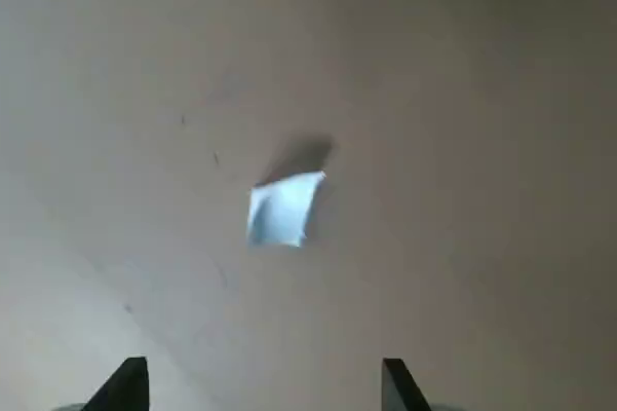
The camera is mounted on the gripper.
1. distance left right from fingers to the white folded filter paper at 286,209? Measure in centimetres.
Right 0.6 centimetres
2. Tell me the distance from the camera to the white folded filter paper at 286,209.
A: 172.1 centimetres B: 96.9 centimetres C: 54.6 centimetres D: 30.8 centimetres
D
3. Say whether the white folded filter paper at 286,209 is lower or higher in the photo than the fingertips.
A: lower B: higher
B
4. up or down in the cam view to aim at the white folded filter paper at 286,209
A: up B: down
A
